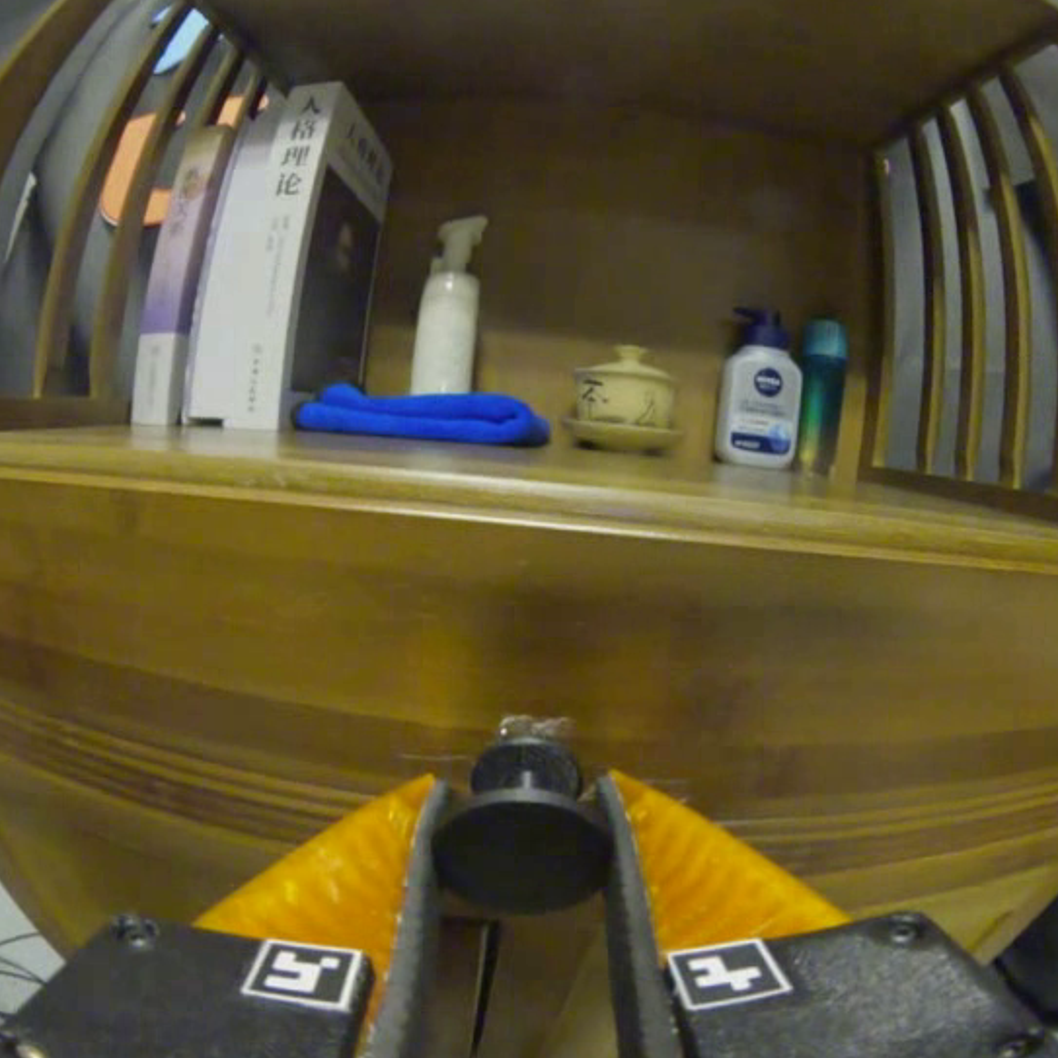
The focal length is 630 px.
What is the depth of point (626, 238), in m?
0.45
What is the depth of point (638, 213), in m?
0.45
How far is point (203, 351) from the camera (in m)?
0.32
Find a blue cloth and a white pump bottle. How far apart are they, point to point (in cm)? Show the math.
Blue cloth: at (476, 417), depth ≈ 34.4 cm
White pump bottle: at (449, 301), depth ≈ 42.3 cm
Difference across the image ≈ 12.4 cm
Depth difference = 42.3 − 34.4 = 7.9 cm
Straight-line distance = √(difference across the image² + depth difference²) = √(12.4² + 7.9²) = 14.7 cm
